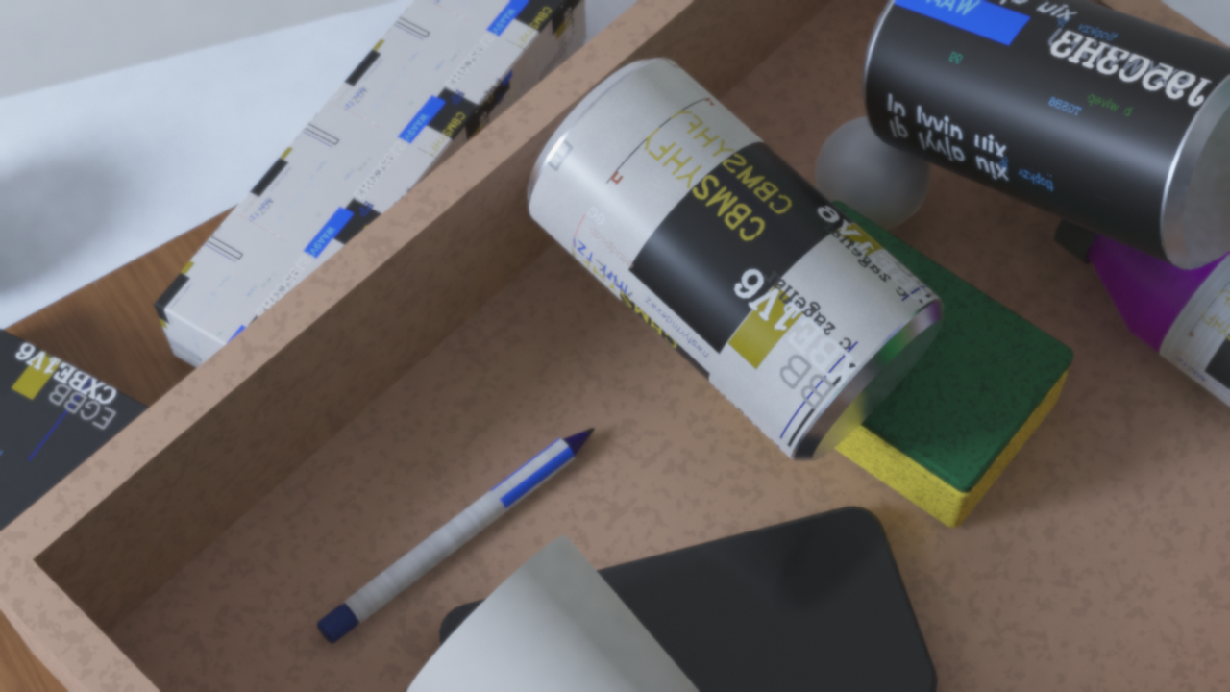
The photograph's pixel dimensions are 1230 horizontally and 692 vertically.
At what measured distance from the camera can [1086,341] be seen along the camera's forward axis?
0.708 metres

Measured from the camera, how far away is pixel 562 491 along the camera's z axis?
683mm

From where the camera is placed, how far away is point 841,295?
1.973ft

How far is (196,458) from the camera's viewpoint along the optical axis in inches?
24.89

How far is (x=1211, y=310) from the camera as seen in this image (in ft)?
2.178

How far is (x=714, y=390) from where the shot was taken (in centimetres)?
70.1

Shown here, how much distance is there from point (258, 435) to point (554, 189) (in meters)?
0.124

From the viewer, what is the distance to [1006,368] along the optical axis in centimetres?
66.5

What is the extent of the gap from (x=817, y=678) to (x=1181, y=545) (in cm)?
13.0

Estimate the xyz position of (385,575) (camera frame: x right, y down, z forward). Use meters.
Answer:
(-0.073, 0.073, 0.661)

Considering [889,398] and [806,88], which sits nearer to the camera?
[889,398]

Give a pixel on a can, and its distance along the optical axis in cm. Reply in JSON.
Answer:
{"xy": [731, 257], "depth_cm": 60.7}

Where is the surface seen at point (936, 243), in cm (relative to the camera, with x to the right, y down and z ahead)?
(11.3, -3.6, 72.8)

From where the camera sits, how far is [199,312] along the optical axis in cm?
68.0

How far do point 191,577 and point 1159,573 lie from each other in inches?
12.31

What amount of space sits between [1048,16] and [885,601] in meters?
0.189

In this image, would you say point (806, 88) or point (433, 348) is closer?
point (433, 348)

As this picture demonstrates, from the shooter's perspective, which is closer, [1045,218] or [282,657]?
[282,657]
